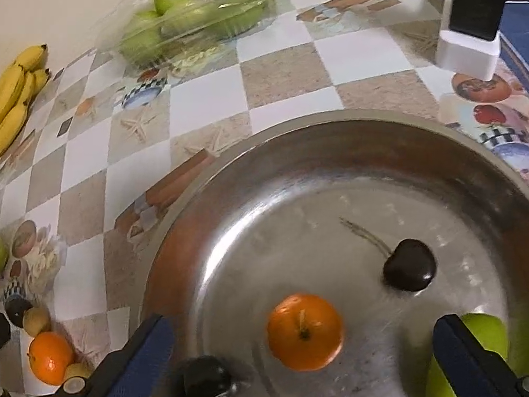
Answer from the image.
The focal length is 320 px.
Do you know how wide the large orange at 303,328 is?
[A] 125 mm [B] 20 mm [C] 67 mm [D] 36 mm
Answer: [D]
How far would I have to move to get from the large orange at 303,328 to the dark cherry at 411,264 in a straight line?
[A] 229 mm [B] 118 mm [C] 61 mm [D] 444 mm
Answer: [C]
